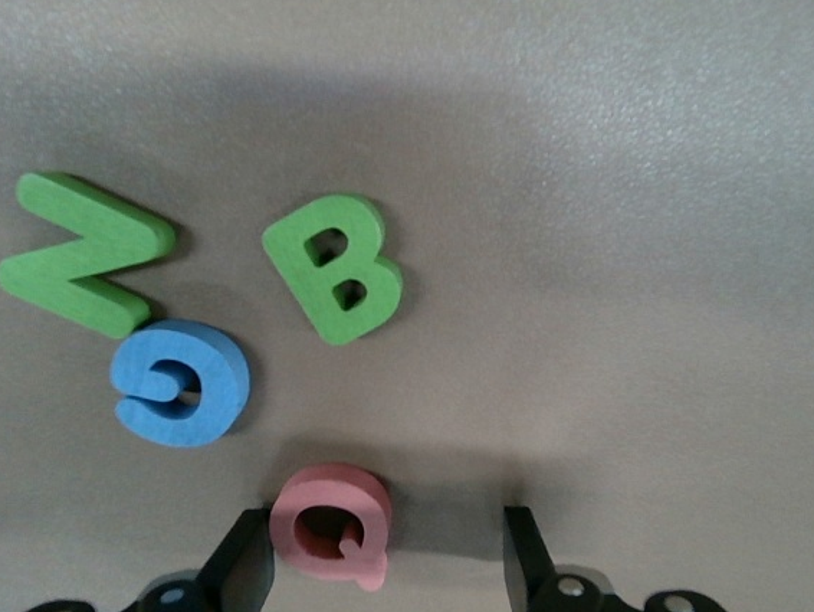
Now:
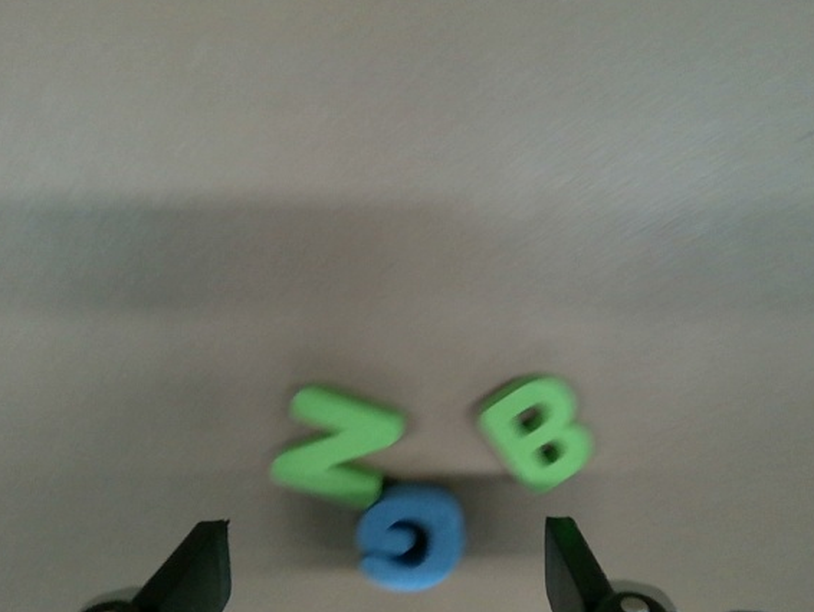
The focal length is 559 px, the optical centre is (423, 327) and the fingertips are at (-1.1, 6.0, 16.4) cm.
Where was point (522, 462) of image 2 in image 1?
[314, 301]
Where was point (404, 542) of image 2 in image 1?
[172, 387]
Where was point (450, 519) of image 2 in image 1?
[228, 365]
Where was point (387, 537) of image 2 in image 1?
[150, 378]
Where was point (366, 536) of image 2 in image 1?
[123, 372]
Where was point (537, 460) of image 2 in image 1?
[333, 300]
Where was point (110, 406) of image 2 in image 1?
out of view
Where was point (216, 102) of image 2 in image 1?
out of view
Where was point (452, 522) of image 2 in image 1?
[230, 369]
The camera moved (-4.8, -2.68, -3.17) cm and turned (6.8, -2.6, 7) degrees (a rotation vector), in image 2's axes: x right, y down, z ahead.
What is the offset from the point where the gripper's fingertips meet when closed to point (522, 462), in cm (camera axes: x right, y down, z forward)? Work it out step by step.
Match in image 1: (314, 301)
Lens distortion: small
Without the rotation = (314, 301) rotated by (-6.8, 2.6, -7) degrees = (342, 379)
Disparity in x = 342 - 522 = -180 px
Pixels from centre = 342 - 423 = -81 px
Depth = (focal length × move right - pixels from centre × move ahead) / disparity = (559 × (-4.8) - (-81) × (-3.17)) / (-180) = (-2683.2 - 256.77) / (-180) = -2939.97 / (-180) = 16.3 cm
Right of the camera = (x - centre x) × depth / focal length = (522 - 423) × 16.3 / 559 = 2.9 cm
Down from the camera = (y - centre y) × depth / focal length = (462 - 327) × 16.3 / 559 = 3.9 cm
Offset = (right, down, depth) - fingertips = (2.9, 3.9, 16.3) - (-1.1, 6.0, 16.4) = (4.0, -2.1, -0.1) cm
Would the fingertips close on that exact spot? no
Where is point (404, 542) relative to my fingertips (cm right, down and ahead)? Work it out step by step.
Match in image 1: (172, 387)
Lens distortion: small
Without the rotation = (172, 387) rotated by (-6.8, 2.6, -7) degrees = (210, 482)
Disparity in x = 210 - 404 = -194 px
Pixels from centre = 210 - 423 = -213 px
Depth = (focal length × move right - pixels from centre × move ahead) / disparity = (559 × (-4.8) - (-213) × (-3.17)) / (-194) = (-2683.2 - 675.21) / (-194) = -3358.41 / (-194) = 17.3 cm
Right of the camera = (x - centre x) × depth / focal length = (404 - 423) × 17.3 / 559 = -0.6 cm
Down from the camera = (y - centre y) × depth / focal length = (542 - 327) × 17.3 / 559 = 6.7 cm
Offset = (right, down, depth) - fingertips = (-0.6, 6.7, 17.3) - (-1.1, 6.0, 16.4) = (0.5, 0.7, 0.9) cm
Would the fingertips close on that exact spot? maybe
